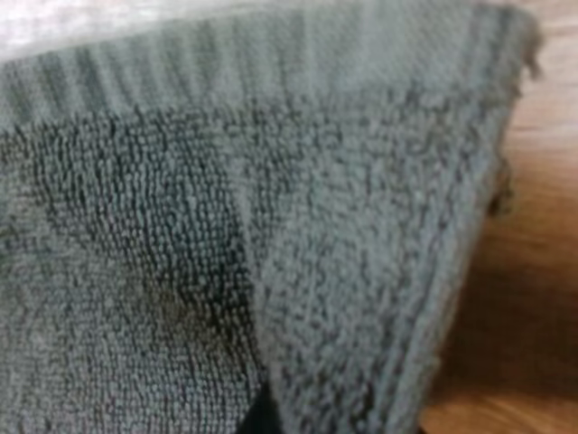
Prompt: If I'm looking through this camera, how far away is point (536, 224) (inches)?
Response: roughly 4.1 in

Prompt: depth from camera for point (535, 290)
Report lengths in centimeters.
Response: roughly 10.8 cm

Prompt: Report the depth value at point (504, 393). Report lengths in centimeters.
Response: roughly 11.7 cm

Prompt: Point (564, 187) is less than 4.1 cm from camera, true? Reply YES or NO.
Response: NO

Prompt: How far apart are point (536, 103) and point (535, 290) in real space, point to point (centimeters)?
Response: roughly 3.6 cm

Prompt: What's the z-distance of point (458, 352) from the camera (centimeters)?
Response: roughly 11.8 cm

